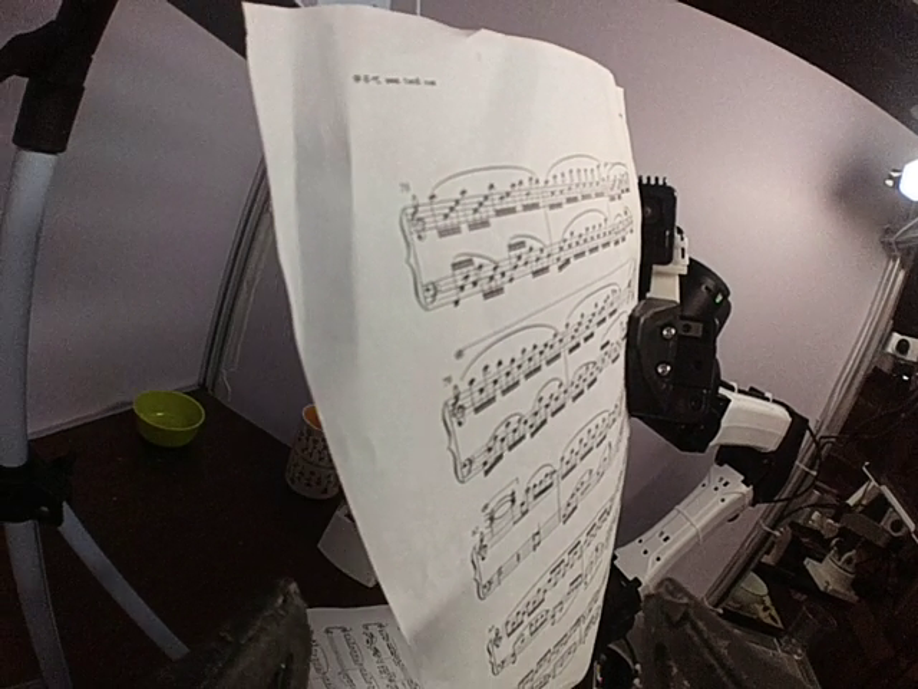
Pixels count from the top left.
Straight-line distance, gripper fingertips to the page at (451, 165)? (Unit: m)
0.098 meters
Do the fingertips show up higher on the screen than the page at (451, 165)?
no
